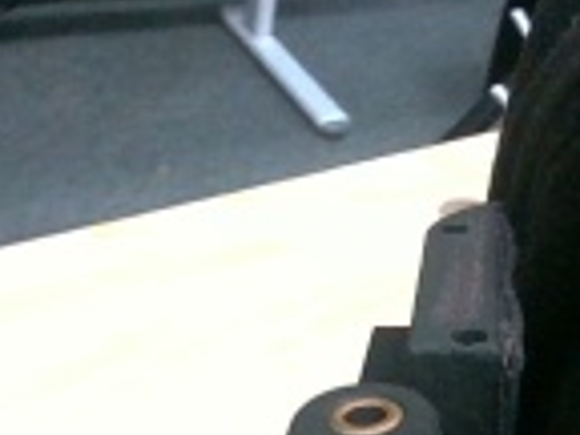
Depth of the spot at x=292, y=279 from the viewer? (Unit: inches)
21.0
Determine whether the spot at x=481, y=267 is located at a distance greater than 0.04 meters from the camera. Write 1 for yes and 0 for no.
1
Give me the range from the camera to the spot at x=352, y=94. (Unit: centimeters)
185.1
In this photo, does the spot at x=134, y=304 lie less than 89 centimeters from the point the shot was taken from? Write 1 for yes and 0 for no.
1
